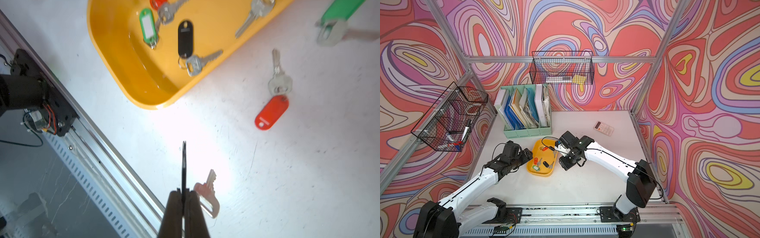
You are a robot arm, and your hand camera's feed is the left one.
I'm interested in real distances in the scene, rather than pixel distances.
point (x=333, y=209)–point (x=237, y=126) distance:
15 cm
point-to-point distance point (x=179, y=109)–point (x=232, y=83):
9 cm
point (x=225, y=34) range from camera:
19 cm
